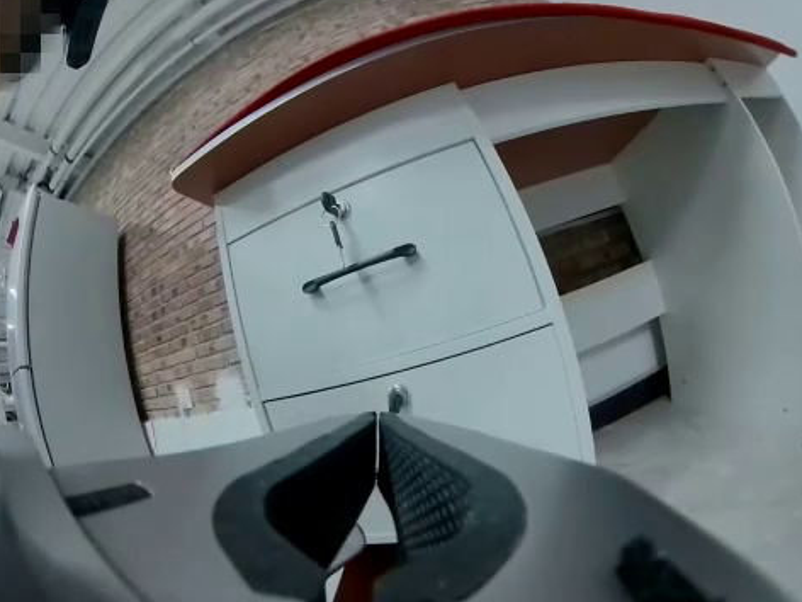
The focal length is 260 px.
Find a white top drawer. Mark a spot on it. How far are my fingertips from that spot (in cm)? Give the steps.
Where the fingertips would meet: at (361, 407), depth ≈ 10.7 cm
White top drawer: at (468, 281), depth ≈ 21.8 cm
Ahead = object depth - fingertip depth = 21.8 - 10.7 = 11.1 cm
Right of the fingertips ≈ 8.7 cm
Down from the fingertips ≈ -5.8 cm
Distance = √(ahead² + right² + down²) = √(11.1² + 8.7² + (-5.8)²) = 15.2 cm
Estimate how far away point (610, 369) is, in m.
0.576
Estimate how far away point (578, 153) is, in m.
0.445
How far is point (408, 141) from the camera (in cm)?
24.2
